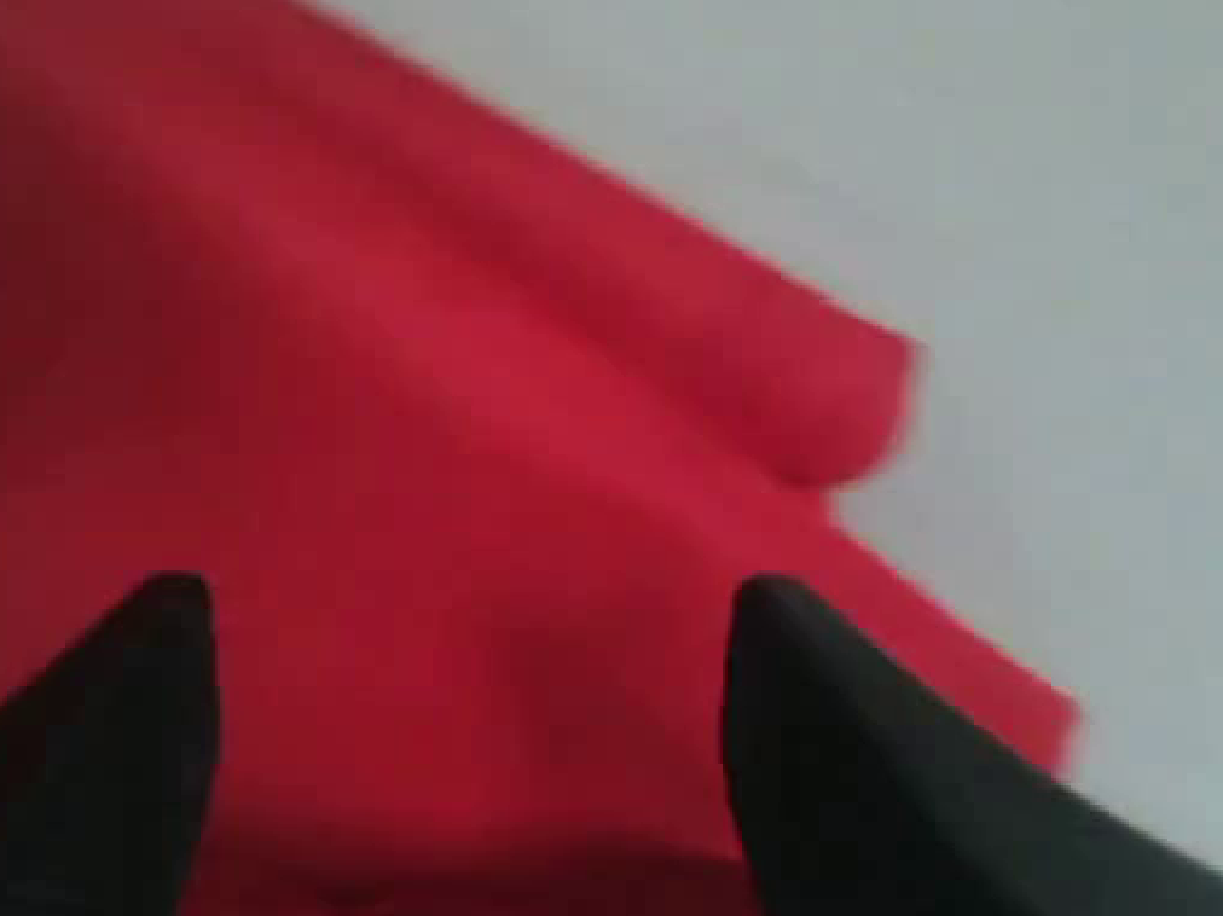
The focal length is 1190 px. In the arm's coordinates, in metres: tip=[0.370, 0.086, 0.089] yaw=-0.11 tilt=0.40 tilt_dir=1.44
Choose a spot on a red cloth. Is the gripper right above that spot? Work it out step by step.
Red cloth: at (109, 274)
Where the gripper would land: (458, 540)
Gap right in the picture ≈ -0.065 m
Gap up in the picture ≈ 0.047 m
Picture right, in the arm's axes = (cos(yaw), sin(yaw)) = (cos(-0.11), sin(-0.11)) = (0.994, -0.110)
Picture up, in the arm's axes = (-sin(yaw), cos(yaw)) = (0.110, 0.994)
Move = gap right × picture right + gap up × picture up = -0.065 × (0.994, -0.110) + 0.047 × (0.110, 0.994) = (-0.059, 0.054) m
Target = tip + move = (0.370, 0.086) + (-0.059, 0.054) = (0.311, 0.140) m
Length of the move = √((-0.059)² + 0.054²) = 0.080 m
Lined up (within 0.02 m)? 0.080 ≥ 0.02, so no
